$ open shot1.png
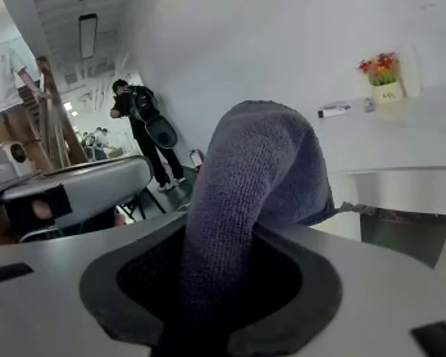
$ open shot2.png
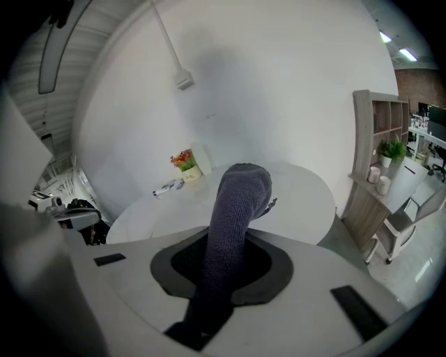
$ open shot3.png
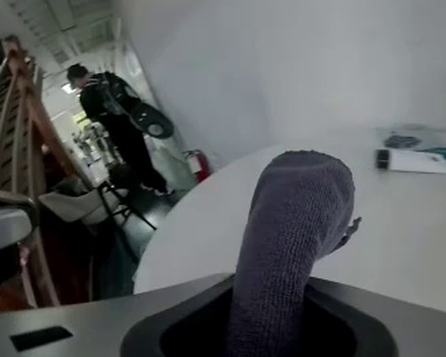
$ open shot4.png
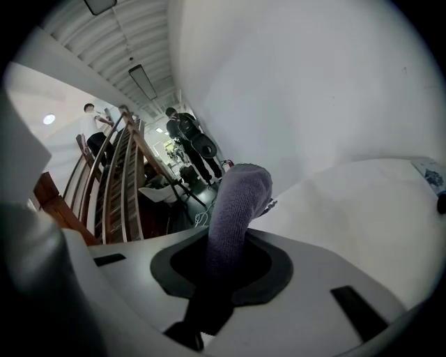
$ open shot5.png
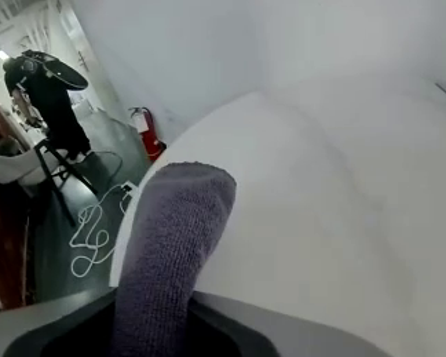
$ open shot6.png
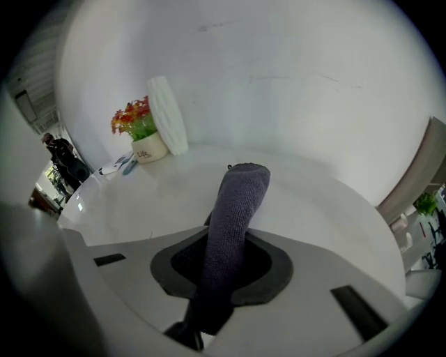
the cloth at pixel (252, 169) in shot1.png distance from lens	93 millimetres
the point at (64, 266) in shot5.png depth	1002 millimetres
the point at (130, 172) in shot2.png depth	886 millimetres
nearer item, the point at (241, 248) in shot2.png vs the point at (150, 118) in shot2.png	the point at (241, 248) in shot2.png
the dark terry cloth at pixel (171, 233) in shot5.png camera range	89 millimetres
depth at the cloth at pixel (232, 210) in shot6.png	86 millimetres
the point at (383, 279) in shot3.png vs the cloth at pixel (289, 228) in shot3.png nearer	the cloth at pixel (289, 228) in shot3.png
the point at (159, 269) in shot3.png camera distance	313 millimetres
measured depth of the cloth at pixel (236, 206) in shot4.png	88 millimetres
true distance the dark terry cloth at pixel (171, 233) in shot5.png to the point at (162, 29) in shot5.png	1082 millimetres
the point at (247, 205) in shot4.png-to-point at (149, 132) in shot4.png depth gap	3344 millimetres
